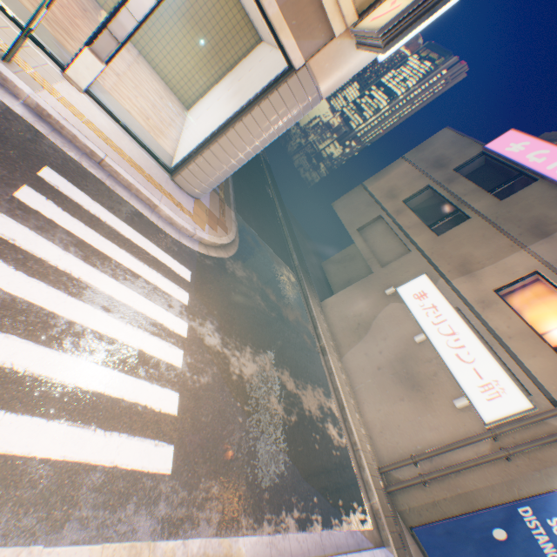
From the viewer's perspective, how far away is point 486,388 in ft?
30.4

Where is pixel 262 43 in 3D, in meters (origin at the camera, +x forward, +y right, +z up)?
(11.94, -0.69, 10.05)

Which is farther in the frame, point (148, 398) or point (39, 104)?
point (39, 104)

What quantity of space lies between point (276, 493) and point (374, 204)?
16381mm

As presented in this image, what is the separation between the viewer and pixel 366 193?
18.6m

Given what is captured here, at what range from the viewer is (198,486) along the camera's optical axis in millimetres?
3920

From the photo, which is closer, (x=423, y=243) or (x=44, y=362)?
(x=44, y=362)

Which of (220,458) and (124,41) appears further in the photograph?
(124,41)

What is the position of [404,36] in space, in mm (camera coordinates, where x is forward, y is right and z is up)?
(4859, 2194, 4229)

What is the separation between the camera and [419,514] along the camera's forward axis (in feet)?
29.1

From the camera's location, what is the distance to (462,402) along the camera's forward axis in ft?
30.4

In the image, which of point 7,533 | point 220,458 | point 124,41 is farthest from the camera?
point 124,41

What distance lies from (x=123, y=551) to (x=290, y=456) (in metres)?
3.91

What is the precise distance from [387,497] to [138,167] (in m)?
12.2

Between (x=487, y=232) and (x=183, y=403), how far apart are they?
553 inches

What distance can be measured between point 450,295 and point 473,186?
642 cm

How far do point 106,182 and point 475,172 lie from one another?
17.9 metres

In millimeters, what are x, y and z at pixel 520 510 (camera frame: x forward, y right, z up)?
(7984, 6924, -6649)

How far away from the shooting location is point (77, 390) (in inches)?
129

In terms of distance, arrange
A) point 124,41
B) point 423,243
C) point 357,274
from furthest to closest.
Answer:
1. point 357,274
2. point 423,243
3. point 124,41

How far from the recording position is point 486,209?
13062 mm

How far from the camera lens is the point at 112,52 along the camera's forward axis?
5922 millimetres

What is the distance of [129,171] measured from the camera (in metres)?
6.25
